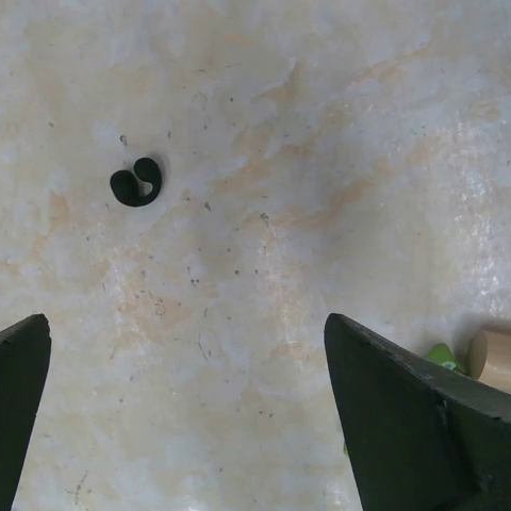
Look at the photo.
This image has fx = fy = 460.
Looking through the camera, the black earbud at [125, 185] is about 23 cm away.
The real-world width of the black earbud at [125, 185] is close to 2 cm.
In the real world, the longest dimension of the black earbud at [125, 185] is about 3 cm.
